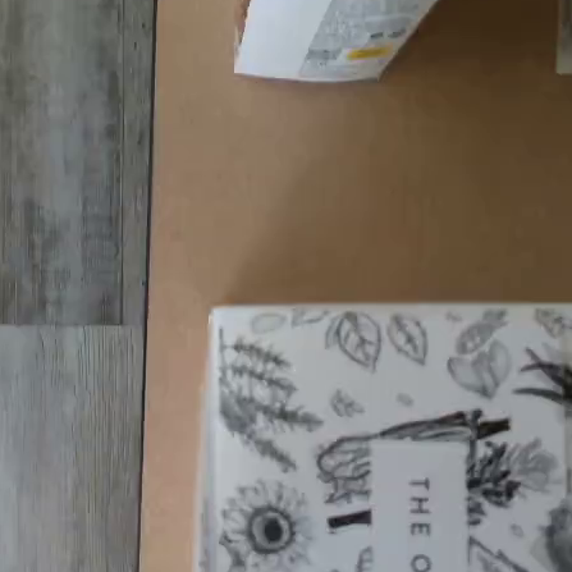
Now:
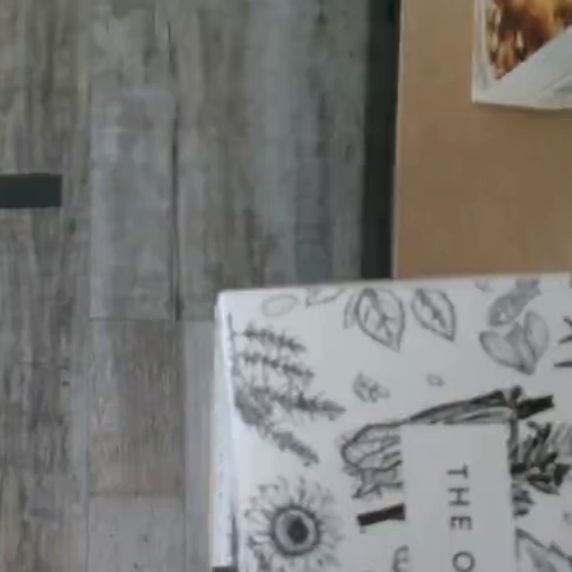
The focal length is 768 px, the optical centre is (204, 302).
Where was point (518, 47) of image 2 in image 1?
[243, 1]
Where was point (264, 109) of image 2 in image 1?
[46, 87]
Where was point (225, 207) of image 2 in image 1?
[2, 197]
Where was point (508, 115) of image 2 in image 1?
[276, 90]
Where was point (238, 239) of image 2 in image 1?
[16, 233]
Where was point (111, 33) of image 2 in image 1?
out of view
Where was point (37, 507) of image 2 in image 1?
out of view
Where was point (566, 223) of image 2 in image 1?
[340, 212]
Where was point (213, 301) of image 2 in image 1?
out of view
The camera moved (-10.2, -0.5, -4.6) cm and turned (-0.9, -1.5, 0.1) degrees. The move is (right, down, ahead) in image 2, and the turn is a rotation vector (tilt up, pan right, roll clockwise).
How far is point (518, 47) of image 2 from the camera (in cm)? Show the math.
In image 1: (243, 1)
Lens distortion: small
Without the rotation = (243, 1) rotated by (0.9, 1.5, -0.1) degrees = (263, -14)
Parallax in x = 263 − 518 = -255 px
Pixels from centre = 263 − 204 = 59 px
Depth = (focal length × move right − pixels from centre × move ahead) / parallax = (768 × (-10.2) − 59 × (-4.6)) / (-255) = (-7833.6 − (-271.4)) / (-255) = -7562.2 / (-255) = 29.7 cm
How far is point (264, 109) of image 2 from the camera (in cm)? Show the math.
In image 1: (46, 87)
Lens distortion: small
Without the rotation = (46, 87) rotated by (0.9, 1.5, -0.1) degrees = (66, 75)
Parallax in x = 66 − 264 = -198 px
Pixels from centre = 66 − 204 = -138 px
Depth = (focal length × move right − pixels from centre × move ahead) / parallax = (768 × (-10.2) − (-138) × (-4.6)) / (-198) = (-7833.6 − 634.8) / (-198) = -8468.4 / (-198) = 42.8 cm
